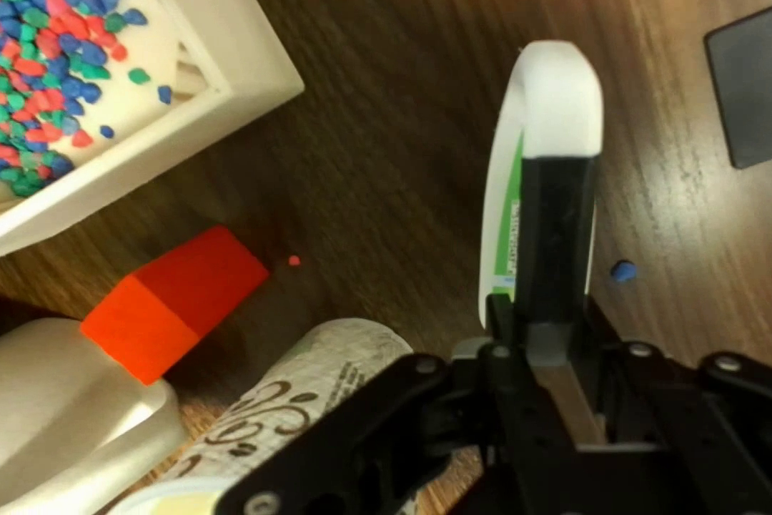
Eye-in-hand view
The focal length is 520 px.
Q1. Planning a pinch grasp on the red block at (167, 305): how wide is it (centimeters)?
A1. 2.9 cm

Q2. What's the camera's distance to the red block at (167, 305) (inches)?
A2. 6.5 in

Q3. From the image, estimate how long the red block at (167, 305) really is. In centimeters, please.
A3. 6.4 cm

